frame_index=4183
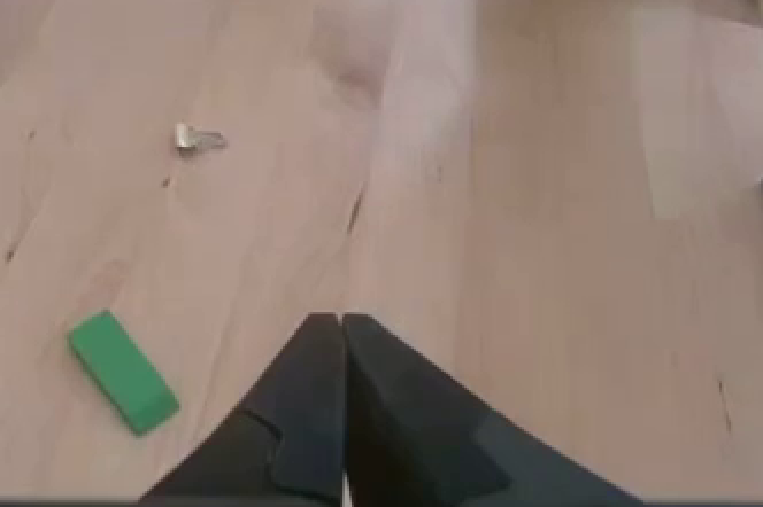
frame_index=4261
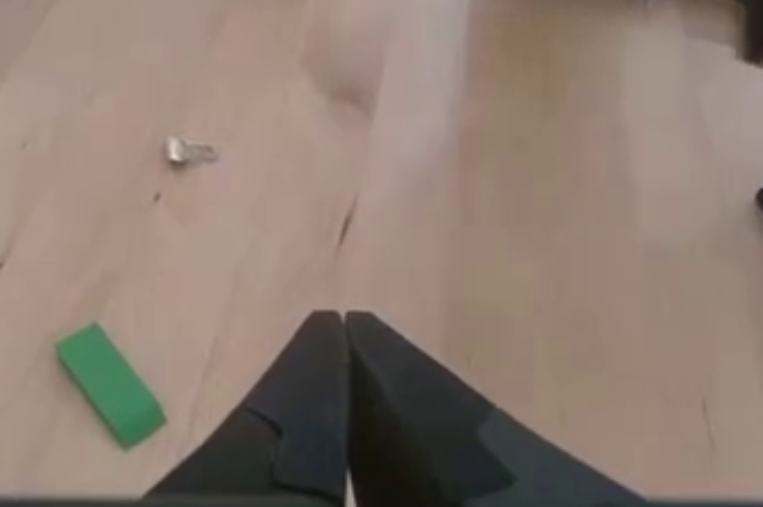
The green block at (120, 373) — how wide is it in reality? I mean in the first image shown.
It measures about 21mm.
